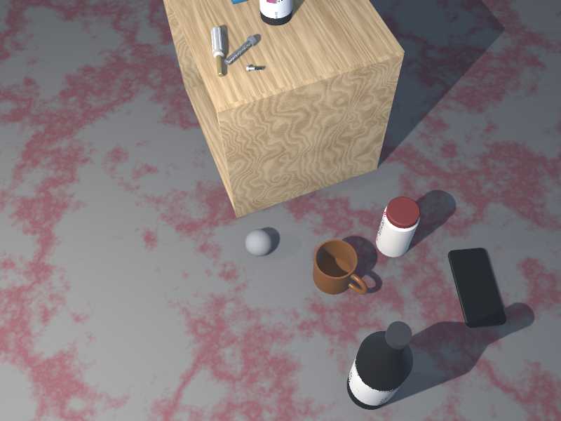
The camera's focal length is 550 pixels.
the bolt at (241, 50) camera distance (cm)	86
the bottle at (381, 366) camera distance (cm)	73
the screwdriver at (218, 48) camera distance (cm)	85
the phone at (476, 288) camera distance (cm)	100
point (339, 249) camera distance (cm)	101
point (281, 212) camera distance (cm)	110
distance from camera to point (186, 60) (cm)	118
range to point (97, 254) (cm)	106
